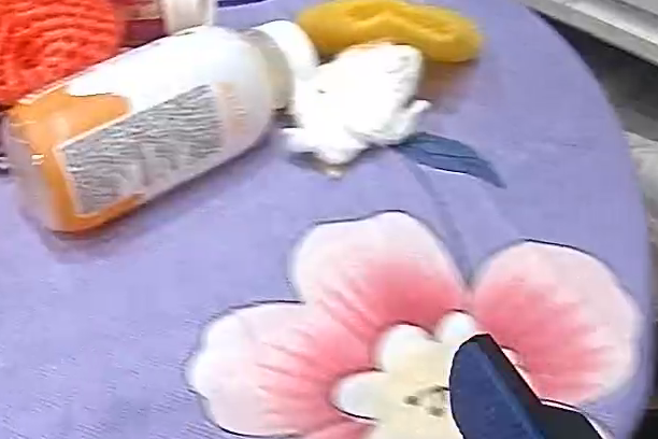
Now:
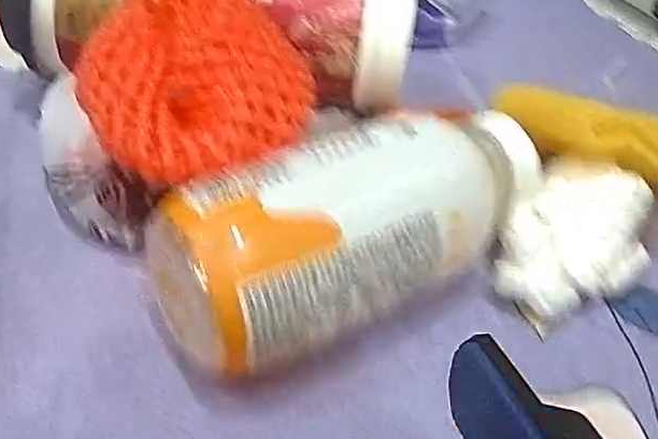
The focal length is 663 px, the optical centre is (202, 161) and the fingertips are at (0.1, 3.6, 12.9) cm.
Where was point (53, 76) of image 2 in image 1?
out of view
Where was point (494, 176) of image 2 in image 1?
[266, 61]
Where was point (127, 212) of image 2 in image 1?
out of view
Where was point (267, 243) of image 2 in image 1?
[77, 122]
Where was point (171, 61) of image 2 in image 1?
[12, 22]
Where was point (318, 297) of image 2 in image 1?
[120, 154]
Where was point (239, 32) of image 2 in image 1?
out of view
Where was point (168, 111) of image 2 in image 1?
[12, 56]
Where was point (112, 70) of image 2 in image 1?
out of view
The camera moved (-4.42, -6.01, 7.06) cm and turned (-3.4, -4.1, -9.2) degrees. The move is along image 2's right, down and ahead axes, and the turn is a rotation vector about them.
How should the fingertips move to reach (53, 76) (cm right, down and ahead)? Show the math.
In image 1: out of view, so can't triangulate
Depth by eye ≈ 30.8 cm
Right of the camera ≈ -7.1 cm
Down from the camera ≈ -4.0 cm
Offset = (right, down, depth) - fingertips = (-7.1, -4.0, 30.8) - (0.1, 3.6, 12.9) = (-7.2, -7.6, 17.9) cm
Between the fingers? no
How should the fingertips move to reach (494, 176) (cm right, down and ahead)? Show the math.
In image 1: (266, 61)
Lens distortion: too large to triangulate
Depth by eye ≈ 21.2 cm
Right of the camera ≈ 10.0 cm
Down from the camera ≈ 0.5 cm
Offset = (right, down, depth) - fingertips = (10.0, 0.5, 21.2) - (0.1, 3.6, 12.9) = (9.9, -3.1, 8.3) cm
Between the fingers? no
